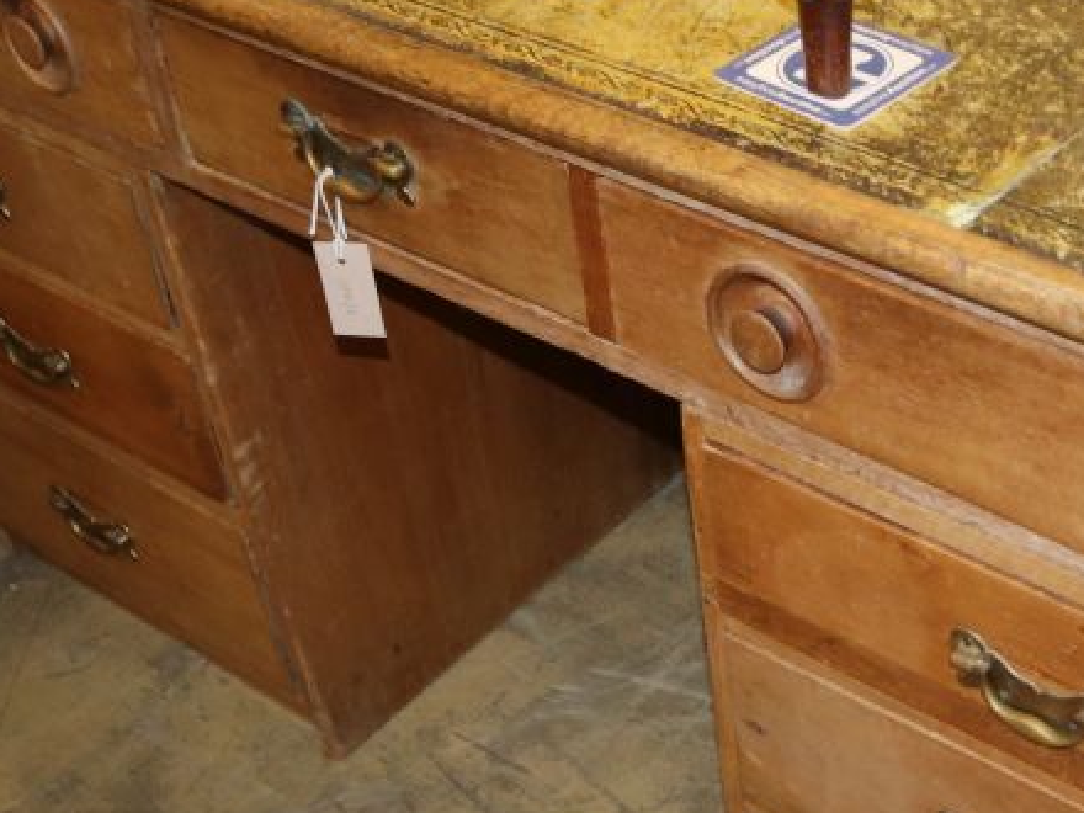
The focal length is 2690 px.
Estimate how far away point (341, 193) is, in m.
1.50
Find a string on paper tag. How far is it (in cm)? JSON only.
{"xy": [343, 267], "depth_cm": 152.3}
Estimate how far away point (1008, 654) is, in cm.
138.8
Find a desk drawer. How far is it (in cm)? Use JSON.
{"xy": [1072, 449], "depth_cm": 127.5}
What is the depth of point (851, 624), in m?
1.46
